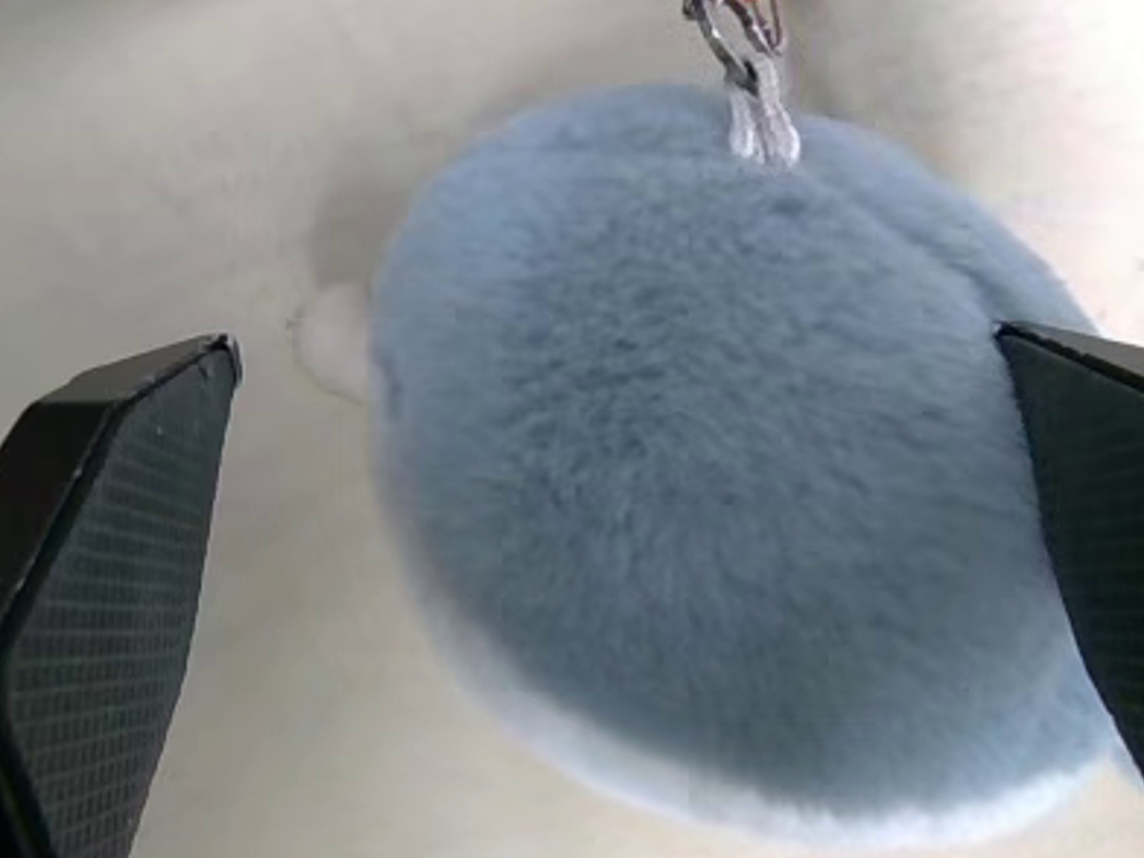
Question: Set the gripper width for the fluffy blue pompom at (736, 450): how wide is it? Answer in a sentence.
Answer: It's about 5.5 centimeters across.

